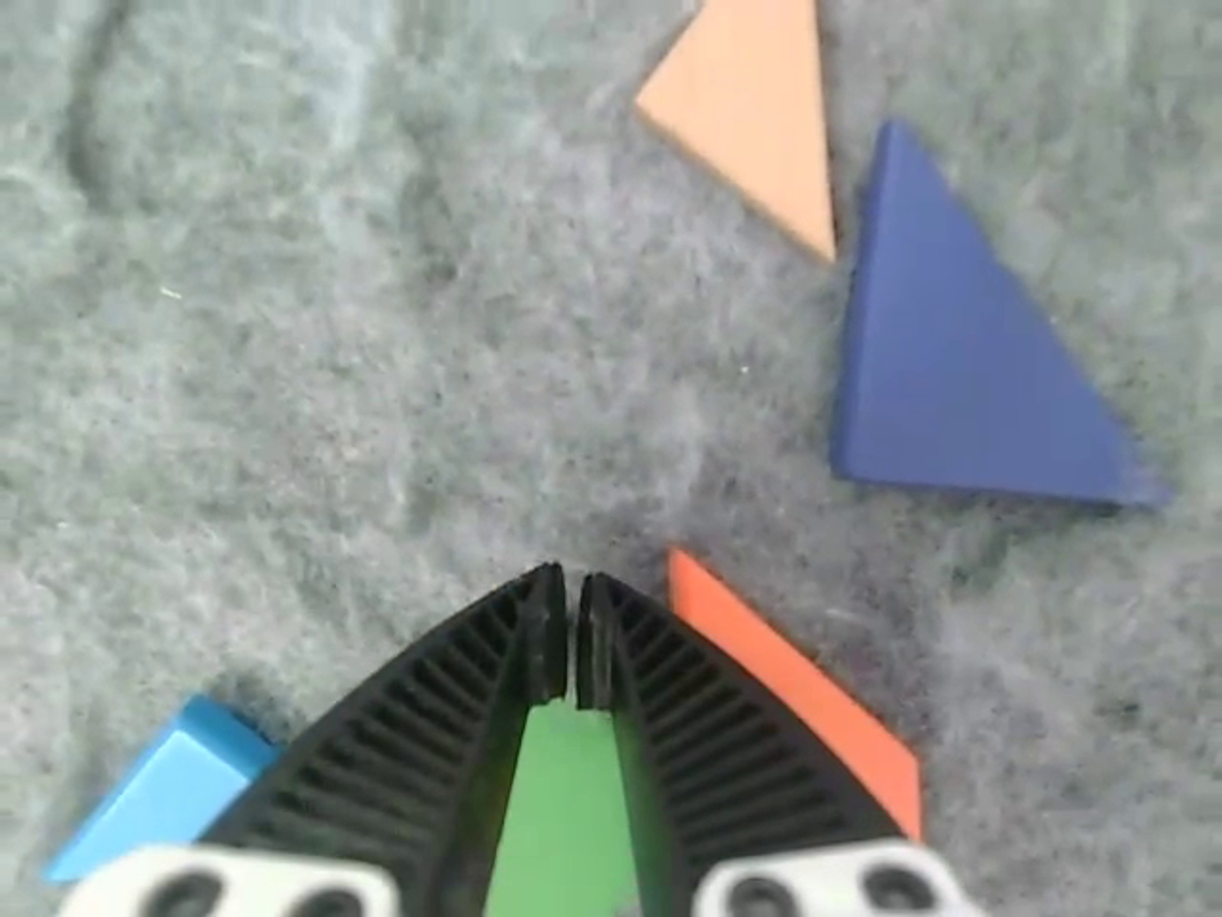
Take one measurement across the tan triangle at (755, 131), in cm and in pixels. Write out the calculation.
Physical size ≈ 2.0 cm
Endpoints: (673, 137), (825, 126)
Size in the image = √((825 − 673)² + (137 − 126)²) = 152 px
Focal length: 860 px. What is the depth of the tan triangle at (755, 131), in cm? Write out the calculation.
Depth = focal length × physical size ÷ size in the image = 860 × 2.0 ÷ 152 = 11.3 cm
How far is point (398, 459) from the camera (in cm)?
12.7
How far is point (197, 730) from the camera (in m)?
0.12
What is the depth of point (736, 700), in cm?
9.8
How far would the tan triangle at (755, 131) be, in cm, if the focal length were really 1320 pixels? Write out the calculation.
Depth = focal length × physical size ÷ size in the image = 1320 × 2.0 ÷ 152 = 17.4 cm
